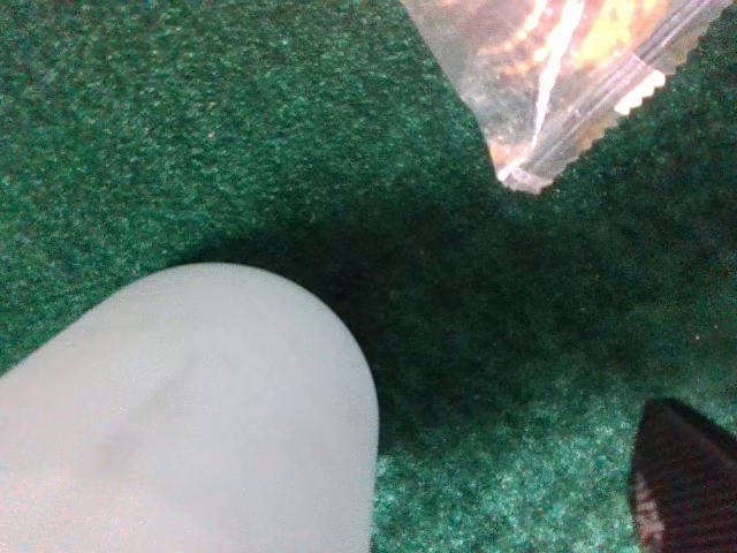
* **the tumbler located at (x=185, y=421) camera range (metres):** 0.09
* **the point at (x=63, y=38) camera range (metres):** 0.14
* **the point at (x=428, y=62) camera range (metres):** 0.14
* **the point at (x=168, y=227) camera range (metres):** 0.15
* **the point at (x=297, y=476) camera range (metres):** 0.10
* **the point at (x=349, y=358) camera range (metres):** 0.14
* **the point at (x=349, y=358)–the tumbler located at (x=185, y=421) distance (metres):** 0.05
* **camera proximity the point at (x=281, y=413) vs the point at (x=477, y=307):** point at (x=281, y=413)
